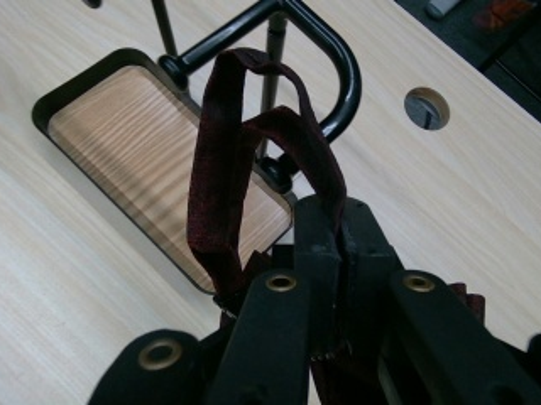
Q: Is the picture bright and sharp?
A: No, it is rather dim and a little soft and grainy.
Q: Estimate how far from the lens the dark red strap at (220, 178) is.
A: 11.0 centimetres
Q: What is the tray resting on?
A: A pale wooden tabletop
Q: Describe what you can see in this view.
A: A dark gripper with brass-coloured rings at its joints reaches in from the bottom, with a dark red strap looped up at its jaws. Beyond it, a black-rimmed tray with a wood-grain base and a glossy black curved bar are on a pale wood surface. There is a round hole in the surface toward the right, and a dark floor shows in the top right corner.
